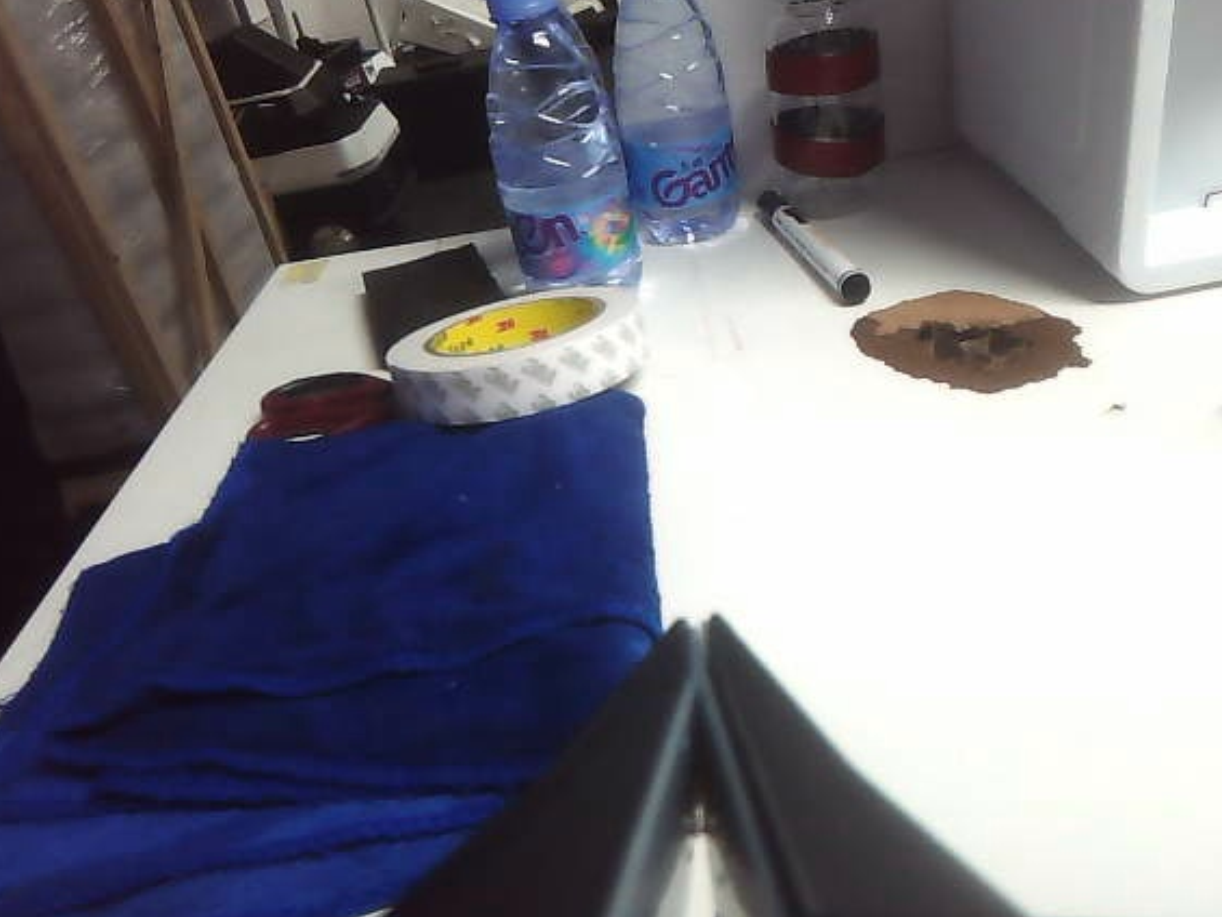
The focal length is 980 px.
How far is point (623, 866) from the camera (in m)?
0.07
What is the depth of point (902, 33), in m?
0.62
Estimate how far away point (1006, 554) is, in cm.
33.1
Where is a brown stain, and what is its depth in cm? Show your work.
Location: (963, 338)
Opposite edges: (857, 320), (1089, 362)
Apparent size = sqrt((1089 - 857)**2 + (362 - 320)**2) = 236 px
Real size ~ 11.1 cm
Distance from the camera = focal length * real size / apparent size = 980 * 11.1 / 236 = 46.1 cm
